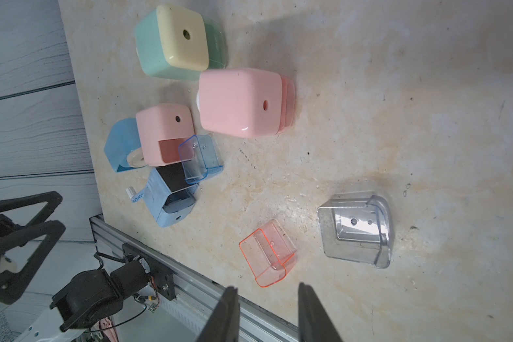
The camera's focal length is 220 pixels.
[INFO] the small pink sharpener at (164, 122) distance from fingertips: 10.4 inches
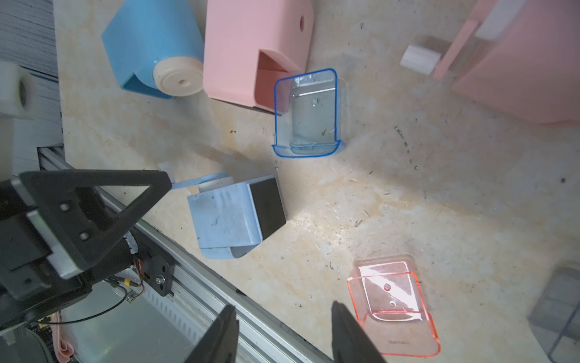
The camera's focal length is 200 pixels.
[INFO] the light blue sharpener at (236, 210) distance from fingertips: 3.6 inches
